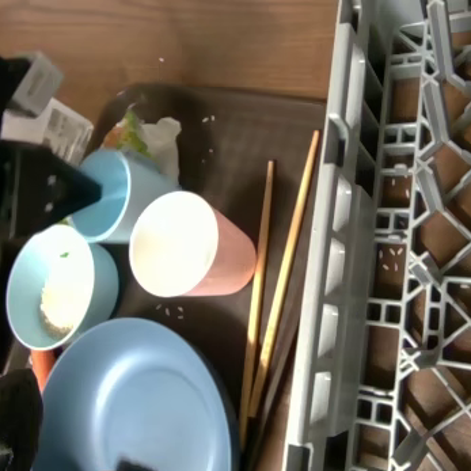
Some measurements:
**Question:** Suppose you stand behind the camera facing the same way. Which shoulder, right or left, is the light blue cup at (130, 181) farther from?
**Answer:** right

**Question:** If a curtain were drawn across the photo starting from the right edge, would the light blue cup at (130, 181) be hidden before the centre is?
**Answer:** no

